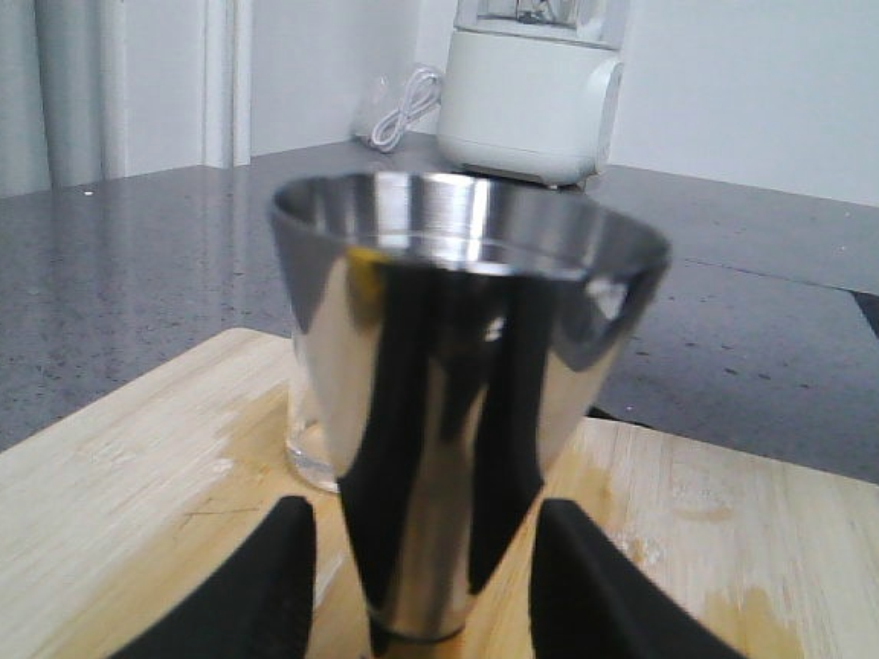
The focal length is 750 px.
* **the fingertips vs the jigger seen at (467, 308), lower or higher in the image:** lower
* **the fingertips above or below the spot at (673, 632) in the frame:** above
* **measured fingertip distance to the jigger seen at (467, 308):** 6 cm
